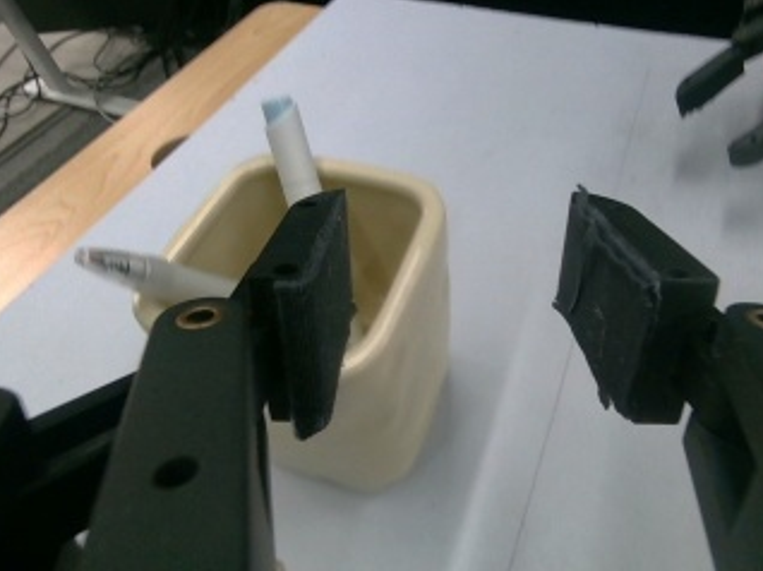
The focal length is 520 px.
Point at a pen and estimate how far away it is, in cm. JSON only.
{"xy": [169, 281], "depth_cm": 14.5}
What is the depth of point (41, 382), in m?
0.26
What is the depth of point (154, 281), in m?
0.14
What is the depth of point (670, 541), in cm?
20.0
